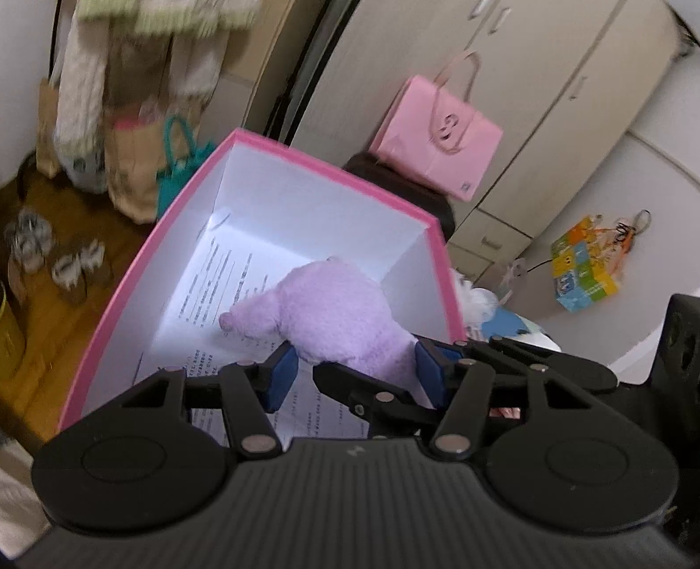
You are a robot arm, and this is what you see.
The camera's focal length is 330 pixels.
the open pink box at pixel <343, 177> behind the purple plush toy at pixel <332, 311> (depth) = 13.1 cm
distance camera to the pink tote bag at pixel <438, 139> = 82.3 cm
the surface at <327, 93> farther than the surface at <171, 416> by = 77.6 cm
the surface at <115, 351> distance from lens = 12.8 cm
point-to-point distance the purple plush toy at pixel <332, 311>–the open pink box at pixel <343, 177> = 16.8 cm
the surface at <190, 152> depth from viewpoint = 87.5 cm
distance camera to the surface at <281, 103> = 106.2 cm
viewer distance to the surface at <429, 416> = 10.2 cm
